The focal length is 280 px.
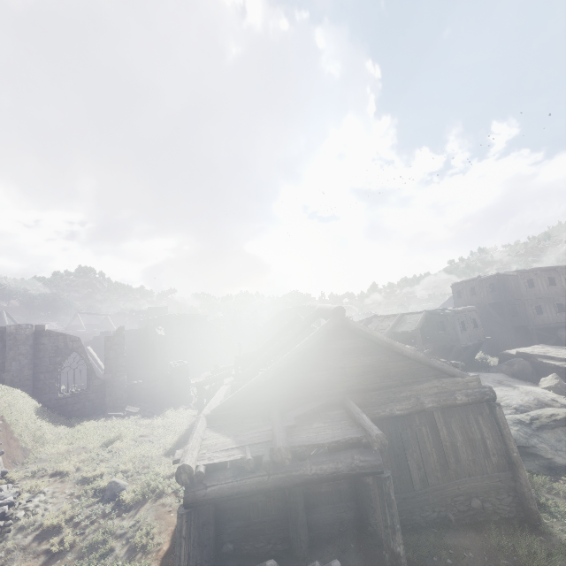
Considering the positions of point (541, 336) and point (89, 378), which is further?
point (541, 336)

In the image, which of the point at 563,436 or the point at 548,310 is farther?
the point at 548,310

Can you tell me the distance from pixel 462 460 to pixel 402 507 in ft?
7.63

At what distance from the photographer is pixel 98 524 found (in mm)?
9016

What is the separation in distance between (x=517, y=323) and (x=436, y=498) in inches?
1126

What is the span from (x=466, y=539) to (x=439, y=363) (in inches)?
185

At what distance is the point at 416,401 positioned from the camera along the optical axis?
8.95 m

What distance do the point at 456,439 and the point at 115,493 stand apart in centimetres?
1188

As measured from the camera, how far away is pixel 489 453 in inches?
346

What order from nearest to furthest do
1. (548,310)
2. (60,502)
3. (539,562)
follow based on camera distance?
1. (539,562)
2. (60,502)
3. (548,310)

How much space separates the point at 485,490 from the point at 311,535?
5375 mm

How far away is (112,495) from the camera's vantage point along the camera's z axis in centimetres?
1021

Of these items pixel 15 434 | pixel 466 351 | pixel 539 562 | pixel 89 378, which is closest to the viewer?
pixel 539 562

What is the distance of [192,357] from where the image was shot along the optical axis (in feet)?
156

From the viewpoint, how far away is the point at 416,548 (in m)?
7.62

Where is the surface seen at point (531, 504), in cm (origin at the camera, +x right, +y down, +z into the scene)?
(742, 660, 844)

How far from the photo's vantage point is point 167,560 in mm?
7676

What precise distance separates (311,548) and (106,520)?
21.9 ft

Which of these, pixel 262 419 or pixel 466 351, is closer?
pixel 262 419

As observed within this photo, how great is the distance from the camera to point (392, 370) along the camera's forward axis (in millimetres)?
9234

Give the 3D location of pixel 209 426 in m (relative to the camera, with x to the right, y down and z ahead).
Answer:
(-2.14, 4.17, 8.20)

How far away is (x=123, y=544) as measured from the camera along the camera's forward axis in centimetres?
829

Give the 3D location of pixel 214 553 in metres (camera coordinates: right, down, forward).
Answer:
(-1.85, 7.31, 7.66)
